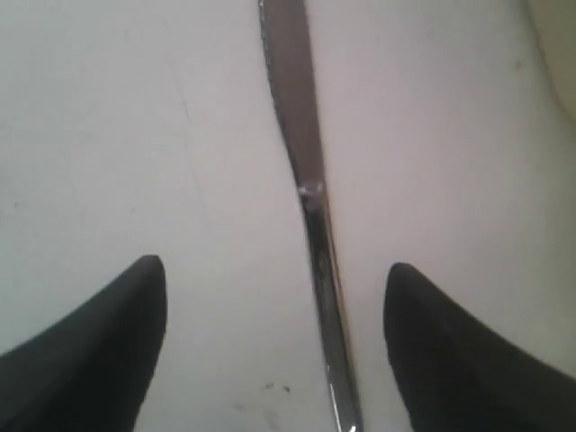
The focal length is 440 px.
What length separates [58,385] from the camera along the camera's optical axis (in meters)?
0.067

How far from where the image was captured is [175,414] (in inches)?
6.84

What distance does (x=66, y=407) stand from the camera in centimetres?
6.3

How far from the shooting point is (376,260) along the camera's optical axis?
18.8 centimetres

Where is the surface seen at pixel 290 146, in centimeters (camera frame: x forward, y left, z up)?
(18.1, -0.1, 2.1)

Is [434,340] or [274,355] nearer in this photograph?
[434,340]

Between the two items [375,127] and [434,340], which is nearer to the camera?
[434,340]

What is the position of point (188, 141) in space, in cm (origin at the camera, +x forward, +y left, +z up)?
(17.3, 3.8, 2.2)

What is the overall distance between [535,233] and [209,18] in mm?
169

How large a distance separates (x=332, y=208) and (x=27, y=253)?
117 millimetres

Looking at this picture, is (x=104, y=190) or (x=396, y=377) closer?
(x=396, y=377)

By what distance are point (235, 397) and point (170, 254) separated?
63 millimetres

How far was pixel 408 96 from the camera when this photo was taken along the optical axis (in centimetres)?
19.0

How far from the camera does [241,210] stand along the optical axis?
17.7cm

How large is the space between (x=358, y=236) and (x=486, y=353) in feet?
0.343

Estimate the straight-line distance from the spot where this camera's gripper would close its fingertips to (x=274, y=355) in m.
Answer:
0.068

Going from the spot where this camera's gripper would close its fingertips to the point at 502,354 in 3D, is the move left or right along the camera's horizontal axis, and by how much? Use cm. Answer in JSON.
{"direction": "right", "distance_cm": 4.0}

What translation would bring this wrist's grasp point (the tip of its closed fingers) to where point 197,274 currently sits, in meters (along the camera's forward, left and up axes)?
(0.054, 0.035, 0.001)

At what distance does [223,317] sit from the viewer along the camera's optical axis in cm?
17.6

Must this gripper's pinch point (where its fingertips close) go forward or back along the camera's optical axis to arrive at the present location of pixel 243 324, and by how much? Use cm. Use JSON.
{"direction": "forward", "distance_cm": 5.8}

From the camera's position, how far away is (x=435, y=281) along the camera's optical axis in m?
0.194

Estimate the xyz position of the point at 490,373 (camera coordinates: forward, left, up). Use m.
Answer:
(0.077, -0.035, -0.031)

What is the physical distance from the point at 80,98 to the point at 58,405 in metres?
0.131

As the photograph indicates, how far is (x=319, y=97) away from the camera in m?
0.183

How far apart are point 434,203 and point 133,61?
0.136m
